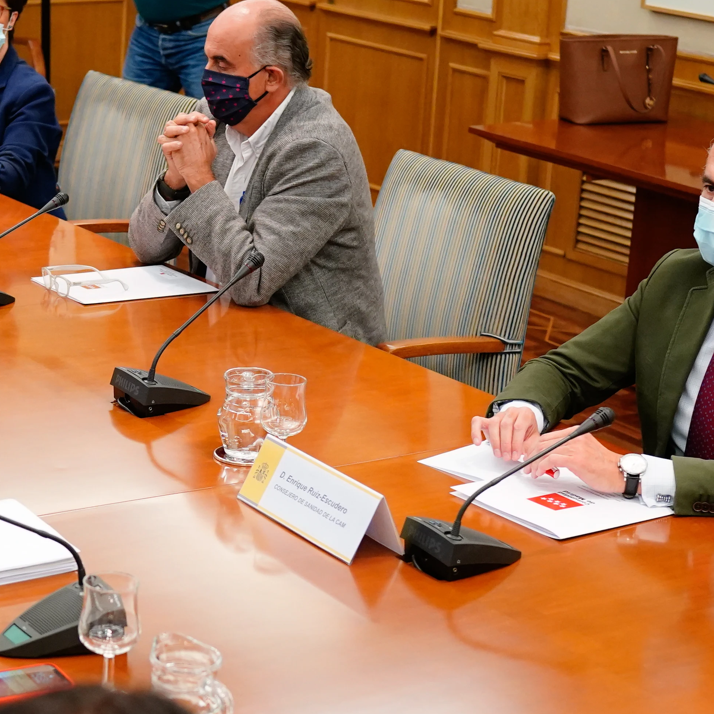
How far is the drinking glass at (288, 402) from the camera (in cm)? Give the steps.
Edge pixels: (286, 373), (286, 439)
Physical size ≈ 9.8 cm
Size in pixels = 439 − 373 = 66 px
Focal length ≈ 1740 px
Distance from the camera = focal length × physical size / size in pixels = 1740 × 9.8 / 66 = 258.4 cm
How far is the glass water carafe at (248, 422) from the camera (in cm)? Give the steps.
Edge pixels: (248, 367), (238, 464)
Physical size ≈ 14.3 cm
Size in pixels = √((248 − 238)² + (464 − 367)²) = 98 px
Distance from the camera = focal length × physical size / size in pixels = 1740 × 14.3 / 98 = 253.9 cm
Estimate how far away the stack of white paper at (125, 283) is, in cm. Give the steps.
Edge pixels: (57, 290), (196, 277)
Physical size ≈ 28.4 cm
Size in pixels = √((196 − 57)² + (290 − 277)²) = 140 px
Distance from the camera = focal length × physical size / size in pixels = 1740 × 28.4 / 140 = 353.0 cm
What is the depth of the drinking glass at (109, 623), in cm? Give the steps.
Edge pixels: (108, 573), (108, 687)
Physical size ≈ 12.1 cm
Size in pixels = 687 − 573 = 114 px
Distance from the camera = focal length × physical size / size in pixels = 1740 × 12.1 / 114 = 184.7 cm
